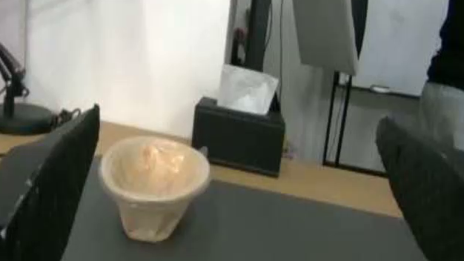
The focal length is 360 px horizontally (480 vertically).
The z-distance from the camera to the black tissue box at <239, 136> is 0.773 metres.
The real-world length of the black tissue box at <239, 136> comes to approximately 0.194 metres.
